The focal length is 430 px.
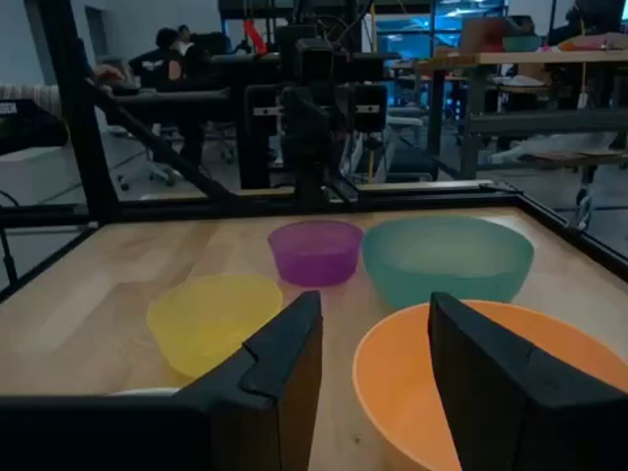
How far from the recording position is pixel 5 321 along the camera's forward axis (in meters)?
0.442

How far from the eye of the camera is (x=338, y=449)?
0.921ft

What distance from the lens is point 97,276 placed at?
0.530 metres

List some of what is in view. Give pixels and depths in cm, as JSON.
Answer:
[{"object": "orange bowl", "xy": [406, 376], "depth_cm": 31.9}]

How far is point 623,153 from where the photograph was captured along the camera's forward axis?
7.809 ft

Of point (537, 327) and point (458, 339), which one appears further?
point (537, 327)

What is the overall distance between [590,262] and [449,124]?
2527 millimetres

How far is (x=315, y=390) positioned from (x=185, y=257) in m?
0.511

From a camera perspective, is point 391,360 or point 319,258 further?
point 319,258

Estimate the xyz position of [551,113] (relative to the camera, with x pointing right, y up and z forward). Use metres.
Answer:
(1.208, 0.622, 2.107)

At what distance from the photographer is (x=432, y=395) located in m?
0.321

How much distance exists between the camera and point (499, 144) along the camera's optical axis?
2.574 m

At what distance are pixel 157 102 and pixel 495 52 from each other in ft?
6.178

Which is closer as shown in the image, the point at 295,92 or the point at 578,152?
the point at 295,92

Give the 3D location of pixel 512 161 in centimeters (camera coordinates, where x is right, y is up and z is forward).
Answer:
(119.2, 44.4, 250.4)

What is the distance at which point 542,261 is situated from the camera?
0.522 m

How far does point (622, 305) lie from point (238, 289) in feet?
1.293

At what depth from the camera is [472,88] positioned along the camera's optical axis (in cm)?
216.5
